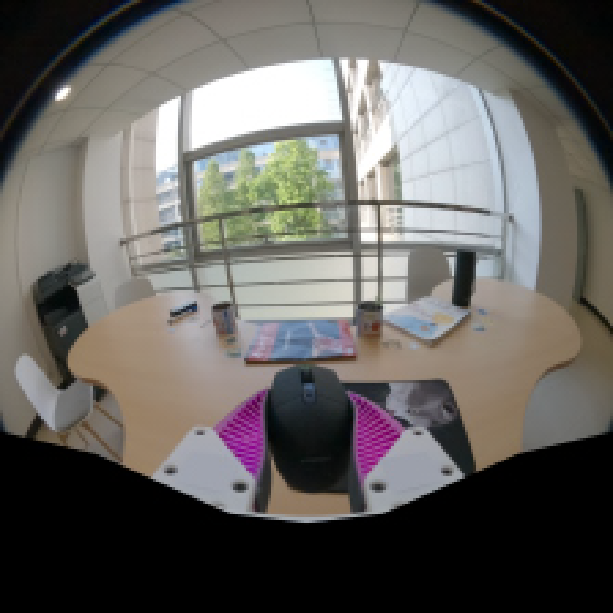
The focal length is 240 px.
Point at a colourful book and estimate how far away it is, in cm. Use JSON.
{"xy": [272, 340], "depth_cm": 66.3}
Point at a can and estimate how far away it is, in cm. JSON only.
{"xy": [223, 313], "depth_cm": 69.6}
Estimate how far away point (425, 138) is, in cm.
267.6
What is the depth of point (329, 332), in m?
0.680
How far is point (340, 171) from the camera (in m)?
1.710
